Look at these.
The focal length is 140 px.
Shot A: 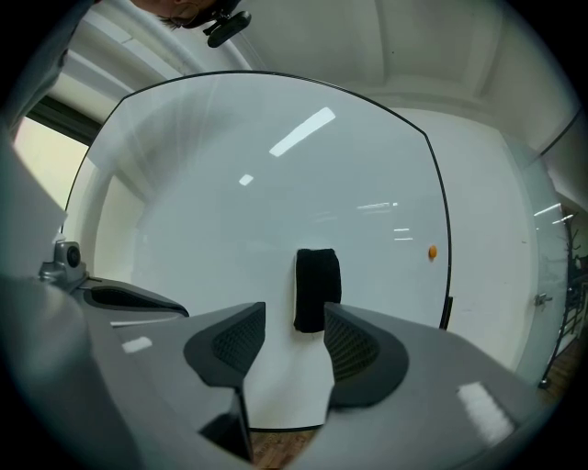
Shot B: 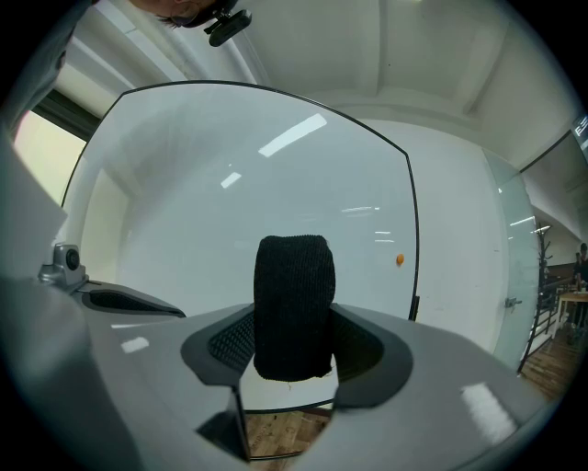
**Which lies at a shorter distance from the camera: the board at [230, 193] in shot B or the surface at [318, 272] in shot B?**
the surface at [318, 272] in shot B

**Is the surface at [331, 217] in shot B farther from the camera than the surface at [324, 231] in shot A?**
yes

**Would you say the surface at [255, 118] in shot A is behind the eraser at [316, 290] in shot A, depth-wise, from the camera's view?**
yes

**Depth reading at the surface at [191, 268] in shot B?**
21.5cm

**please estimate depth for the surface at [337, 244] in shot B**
30.9cm

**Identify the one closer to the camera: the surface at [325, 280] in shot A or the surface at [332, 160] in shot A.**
the surface at [325, 280] in shot A

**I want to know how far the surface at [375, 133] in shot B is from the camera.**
42.5cm

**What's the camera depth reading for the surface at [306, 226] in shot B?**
29.1cm

